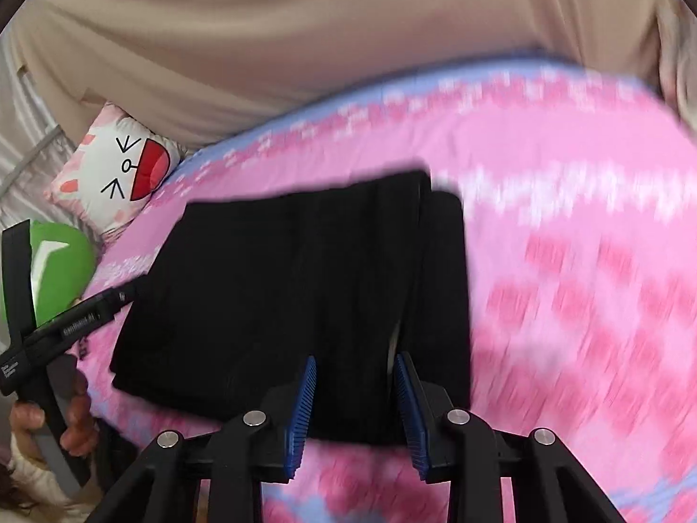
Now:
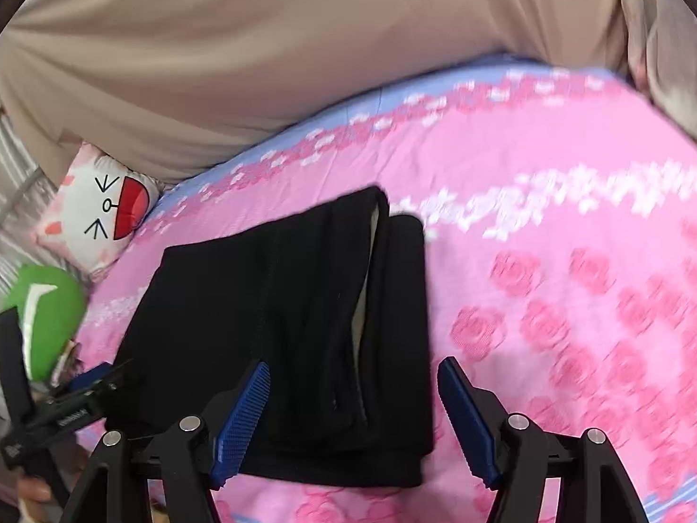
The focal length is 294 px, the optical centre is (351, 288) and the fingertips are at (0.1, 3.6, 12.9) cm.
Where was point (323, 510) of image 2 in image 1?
[349, 475]
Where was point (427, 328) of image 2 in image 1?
[467, 296]
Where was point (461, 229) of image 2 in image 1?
[497, 213]
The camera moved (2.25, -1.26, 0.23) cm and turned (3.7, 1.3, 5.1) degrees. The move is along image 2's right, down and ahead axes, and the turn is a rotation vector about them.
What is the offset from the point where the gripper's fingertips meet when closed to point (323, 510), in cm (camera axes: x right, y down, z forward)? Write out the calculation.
Same point in image 1: (349, 475)
Lens distortion: too large to triangulate
Depth ≈ 13.5 cm
Right of the camera ≈ -1.6 cm
Down from the camera ≈ 13.1 cm
From the fingertips = (right, down, depth) − fingertips = (-1.6, 13.1, 13.5) − (0.1, 3.6, 12.9) = (-1.7, 9.5, 0.6) cm
Is that point where the fingertips would close? no
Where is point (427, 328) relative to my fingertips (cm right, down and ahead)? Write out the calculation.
Same point in image 1: (467, 296)
Lens distortion: too large to triangulate
Depth ≈ 17.8 cm
Right of the camera ≈ 4.8 cm
Down from the camera ≈ 2.5 cm
From the fingertips = (right, down, depth) − fingertips = (4.8, 2.5, 17.8) − (0.1, 3.6, 12.9) = (4.7, -1.1, 4.9) cm
Is that point where the fingertips would close? no
